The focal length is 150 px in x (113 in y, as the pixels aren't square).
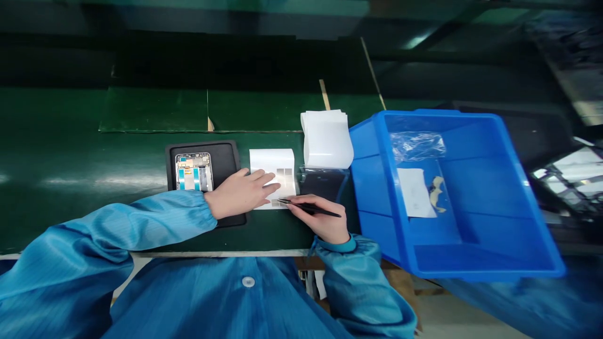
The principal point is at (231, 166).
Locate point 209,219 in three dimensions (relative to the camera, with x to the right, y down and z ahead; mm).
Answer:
(-33, 105, 221)

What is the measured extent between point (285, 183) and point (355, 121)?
261 mm

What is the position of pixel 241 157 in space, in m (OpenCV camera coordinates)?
(0.024, -0.028, 0.359)

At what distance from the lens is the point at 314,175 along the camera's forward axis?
1.060ft

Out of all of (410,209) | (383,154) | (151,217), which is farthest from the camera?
(410,209)

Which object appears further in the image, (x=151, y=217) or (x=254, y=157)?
(x=254, y=157)

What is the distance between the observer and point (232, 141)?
1.099ft

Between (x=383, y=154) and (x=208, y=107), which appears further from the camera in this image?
(x=208, y=107)

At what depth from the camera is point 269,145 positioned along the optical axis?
0.36 meters

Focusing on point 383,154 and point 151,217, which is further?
point 383,154

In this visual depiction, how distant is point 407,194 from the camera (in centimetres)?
33.8

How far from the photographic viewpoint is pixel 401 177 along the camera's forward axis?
346mm

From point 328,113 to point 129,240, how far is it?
1.639 feet

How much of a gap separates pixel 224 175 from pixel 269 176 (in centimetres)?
9.3

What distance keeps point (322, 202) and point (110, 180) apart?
0.44 metres

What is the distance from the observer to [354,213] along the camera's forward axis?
0.34 meters

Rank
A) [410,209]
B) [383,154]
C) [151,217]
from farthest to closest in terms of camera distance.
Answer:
[410,209]
[383,154]
[151,217]

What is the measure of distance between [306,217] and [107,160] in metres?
0.45

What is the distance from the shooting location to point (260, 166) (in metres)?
0.34

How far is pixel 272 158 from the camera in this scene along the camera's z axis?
13.53 inches

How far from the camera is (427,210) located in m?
0.33

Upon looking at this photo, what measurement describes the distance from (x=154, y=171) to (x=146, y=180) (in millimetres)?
31

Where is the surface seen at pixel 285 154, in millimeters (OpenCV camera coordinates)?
(123, -34, 343)
